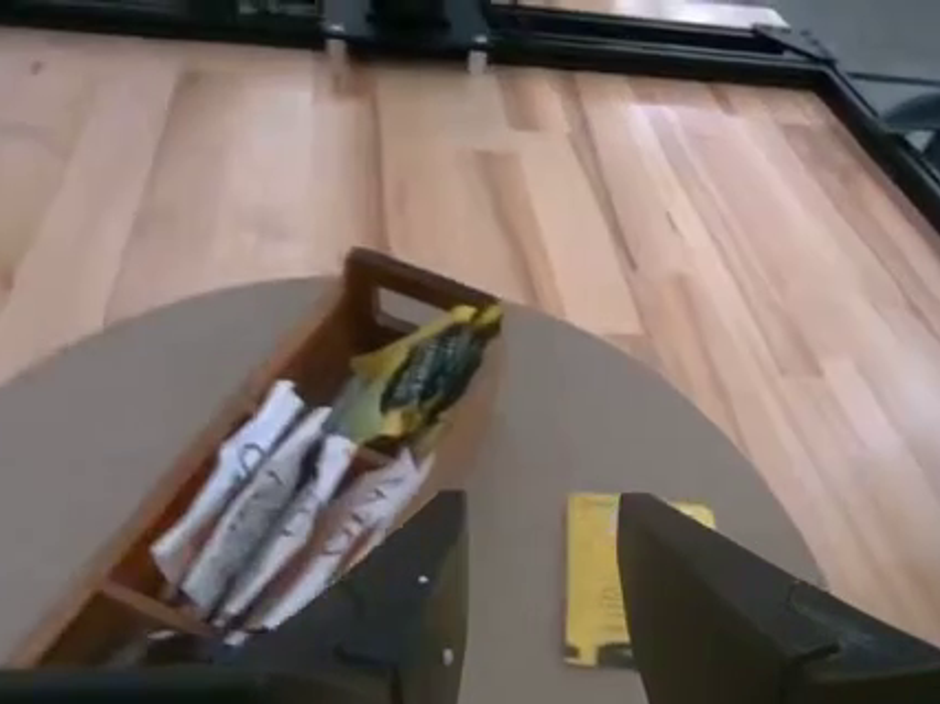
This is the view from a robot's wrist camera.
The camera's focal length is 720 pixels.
(1) Tell me whether the wooden tray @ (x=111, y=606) is left or right of the end effector.
(A) right (B) left
Solution: B
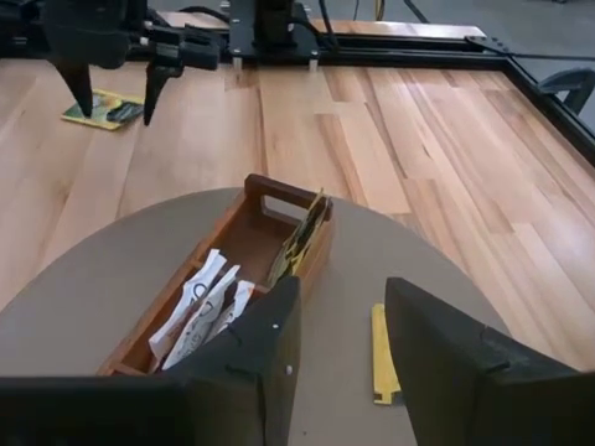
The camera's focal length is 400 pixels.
(2) Tell me whether the wooden tray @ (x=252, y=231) is left or right of the end effector.
(A) right (B) left
Solution: B
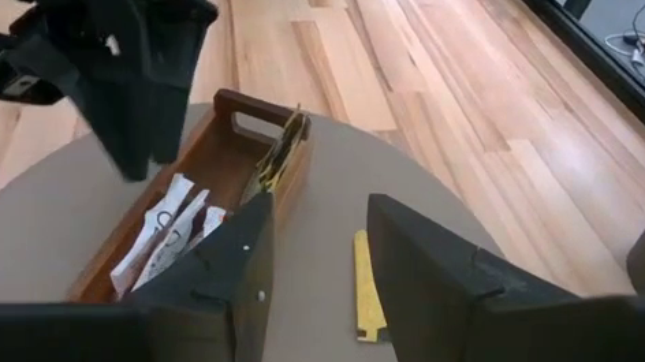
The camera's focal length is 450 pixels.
(3) Tell me whether the wooden tray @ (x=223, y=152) is left or right of the end effector.
(A) left (B) right
Solution: A
